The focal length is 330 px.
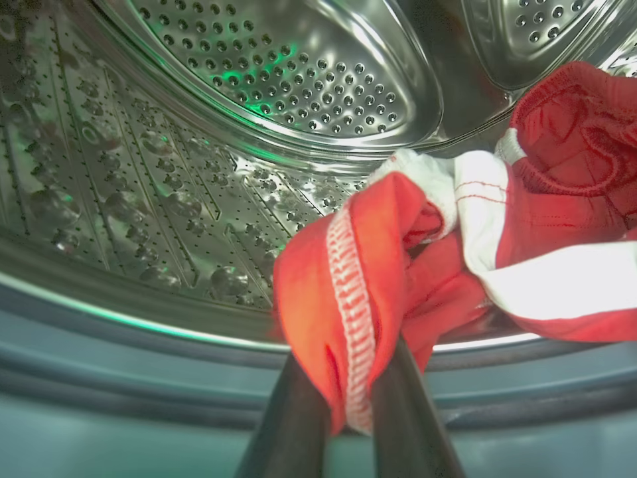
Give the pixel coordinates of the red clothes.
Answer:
[555, 218]

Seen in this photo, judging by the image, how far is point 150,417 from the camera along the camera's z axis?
0.11m

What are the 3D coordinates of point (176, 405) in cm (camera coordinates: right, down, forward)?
(-5.0, 5.9, 11.4)

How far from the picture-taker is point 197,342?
13.2 centimetres

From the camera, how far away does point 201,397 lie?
11.8cm

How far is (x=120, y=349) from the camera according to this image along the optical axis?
0.401 feet

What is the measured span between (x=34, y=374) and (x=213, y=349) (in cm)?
5.6

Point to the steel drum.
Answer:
[297,74]

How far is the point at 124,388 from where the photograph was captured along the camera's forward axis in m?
0.11

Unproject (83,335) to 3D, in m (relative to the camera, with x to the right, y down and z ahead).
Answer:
(-0.085, 0.035, 0.121)

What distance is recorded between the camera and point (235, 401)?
4.65 inches

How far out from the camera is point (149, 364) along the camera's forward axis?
12.2 cm

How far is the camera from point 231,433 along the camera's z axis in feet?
0.36

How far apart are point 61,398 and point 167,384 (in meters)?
0.03

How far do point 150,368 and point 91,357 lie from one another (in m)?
0.02

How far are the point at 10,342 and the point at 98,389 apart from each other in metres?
0.03
